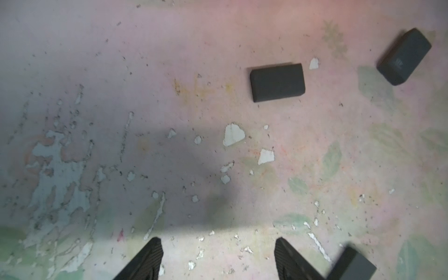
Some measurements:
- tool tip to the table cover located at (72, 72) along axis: 79 millimeters
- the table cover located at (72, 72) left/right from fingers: left 121 millimeters
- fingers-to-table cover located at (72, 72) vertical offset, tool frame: up 81 millimeters
